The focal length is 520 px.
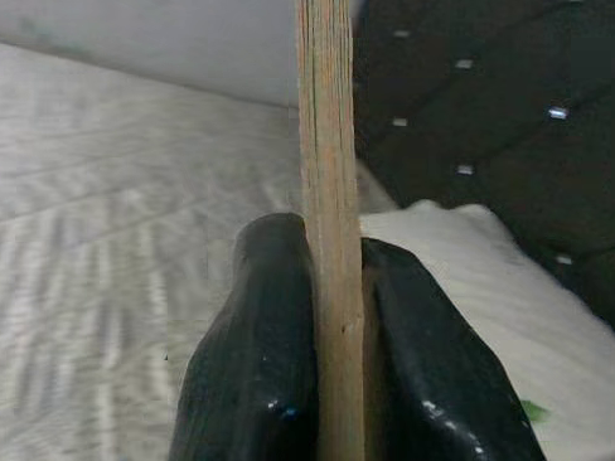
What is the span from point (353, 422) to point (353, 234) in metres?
0.03

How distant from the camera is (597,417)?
517 mm

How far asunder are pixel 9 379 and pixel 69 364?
5.6cm

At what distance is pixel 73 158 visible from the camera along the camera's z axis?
34.34 inches

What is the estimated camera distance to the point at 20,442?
0.44m

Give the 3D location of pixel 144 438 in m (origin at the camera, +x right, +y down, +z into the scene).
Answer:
(-0.155, 0.199, 0.483)

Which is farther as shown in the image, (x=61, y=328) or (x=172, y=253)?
(x=172, y=253)

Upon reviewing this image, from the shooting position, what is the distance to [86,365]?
0.53 m

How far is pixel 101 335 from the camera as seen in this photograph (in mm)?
568

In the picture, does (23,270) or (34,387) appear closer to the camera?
(34,387)

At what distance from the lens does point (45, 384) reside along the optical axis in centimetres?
49.1

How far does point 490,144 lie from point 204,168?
0.56 metres

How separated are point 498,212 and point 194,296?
575 millimetres

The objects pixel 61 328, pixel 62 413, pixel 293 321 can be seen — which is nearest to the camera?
pixel 293 321

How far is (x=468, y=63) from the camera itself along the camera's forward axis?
41.02 inches

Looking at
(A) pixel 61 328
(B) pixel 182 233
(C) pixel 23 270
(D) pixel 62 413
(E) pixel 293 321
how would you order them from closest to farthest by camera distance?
(E) pixel 293 321
(D) pixel 62 413
(A) pixel 61 328
(C) pixel 23 270
(B) pixel 182 233

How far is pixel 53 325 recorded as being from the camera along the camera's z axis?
0.56 metres

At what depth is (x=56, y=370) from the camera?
509 millimetres

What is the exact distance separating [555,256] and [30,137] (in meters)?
0.91

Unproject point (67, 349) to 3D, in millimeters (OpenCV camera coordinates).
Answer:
(-255, 127, 536)

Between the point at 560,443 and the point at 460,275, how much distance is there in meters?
0.23

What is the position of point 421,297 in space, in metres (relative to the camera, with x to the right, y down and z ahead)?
(0.016, 0.009, 0.071)

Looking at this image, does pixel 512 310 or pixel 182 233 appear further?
pixel 182 233
